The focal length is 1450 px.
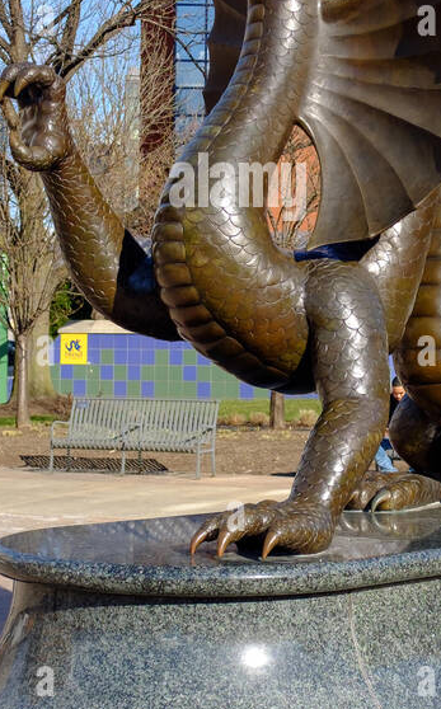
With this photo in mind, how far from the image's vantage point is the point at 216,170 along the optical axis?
502 cm

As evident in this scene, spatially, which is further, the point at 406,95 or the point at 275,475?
the point at 275,475

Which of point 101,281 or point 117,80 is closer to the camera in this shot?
point 101,281

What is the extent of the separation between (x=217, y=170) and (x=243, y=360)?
0.68 metres

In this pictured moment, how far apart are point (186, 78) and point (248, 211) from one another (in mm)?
33118

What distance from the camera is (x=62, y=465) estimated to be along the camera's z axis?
53.5ft

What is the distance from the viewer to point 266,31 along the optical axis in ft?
17.3

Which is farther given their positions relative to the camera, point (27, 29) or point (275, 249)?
point (27, 29)

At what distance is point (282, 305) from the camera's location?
5.09m

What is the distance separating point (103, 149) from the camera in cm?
1994

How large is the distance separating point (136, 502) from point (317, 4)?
8.11 metres

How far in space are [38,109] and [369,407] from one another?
1.59 metres

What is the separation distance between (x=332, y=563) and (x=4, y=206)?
53.8 feet

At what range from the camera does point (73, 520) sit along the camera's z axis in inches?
464

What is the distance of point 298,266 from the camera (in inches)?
206

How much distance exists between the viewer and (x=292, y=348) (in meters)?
5.14

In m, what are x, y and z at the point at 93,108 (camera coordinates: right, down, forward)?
(-1.92, -3.70, 21.68)

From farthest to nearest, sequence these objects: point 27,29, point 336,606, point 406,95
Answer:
point 27,29
point 406,95
point 336,606

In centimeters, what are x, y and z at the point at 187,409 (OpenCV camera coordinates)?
(-37, 61, 1638)

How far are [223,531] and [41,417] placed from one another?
17.8m

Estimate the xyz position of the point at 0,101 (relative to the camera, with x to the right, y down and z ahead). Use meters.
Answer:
(-0.78, -0.90, 5.09)

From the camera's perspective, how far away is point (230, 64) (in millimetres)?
6062

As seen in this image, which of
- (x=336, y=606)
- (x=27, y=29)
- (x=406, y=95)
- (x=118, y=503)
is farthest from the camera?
(x=27, y=29)
